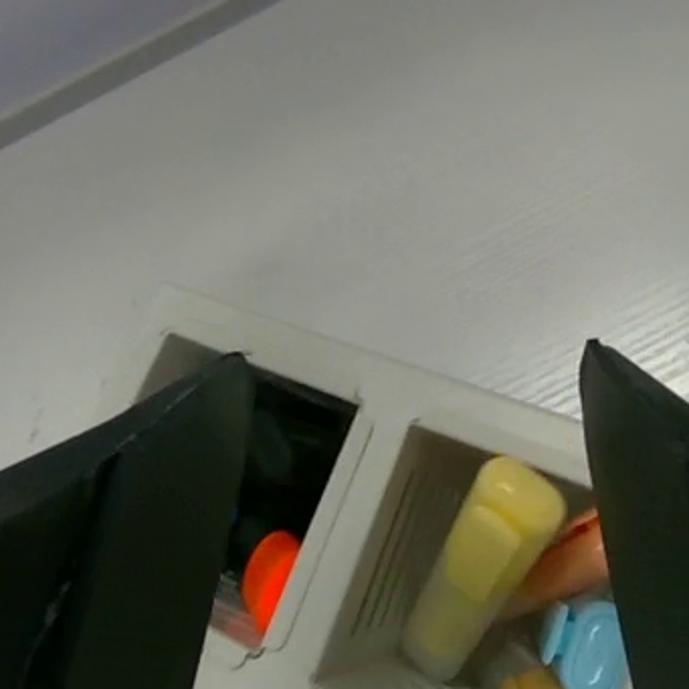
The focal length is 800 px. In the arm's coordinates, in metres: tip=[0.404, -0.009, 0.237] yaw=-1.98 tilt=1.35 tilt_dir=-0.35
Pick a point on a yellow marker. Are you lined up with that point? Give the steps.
Yellow marker: at (512, 512)
Where the gripper would land if it went straight down: (491, 453)
Offset right in the image: about 0.005 m
Offset up in the image: about -0.016 m
Image right, in the arm's axes = (cos(yaw), sin(yaw)) = (cos(-1.98), sin(-1.98)) = (-0.398, -0.917)
Image up, in the arm's axes = (-sin(yaw), cos(yaw)) = (0.917, -0.398)
Move = offset right * image right + offset up * image up = 0.005 * (-0.398, -0.917) + (-0.016) * (0.917, -0.398) = (-0.017, 0.002) m
New position = tip + move = (0.404, -0.009) + (-0.017, 0.002) = (0.387, -0.007) m
Distance to move = sqrt((-0.017)^2 + 0.002^2) = 0.017 m
Lined up (within 0.02 m)? 0.017 < 0.02, so yes
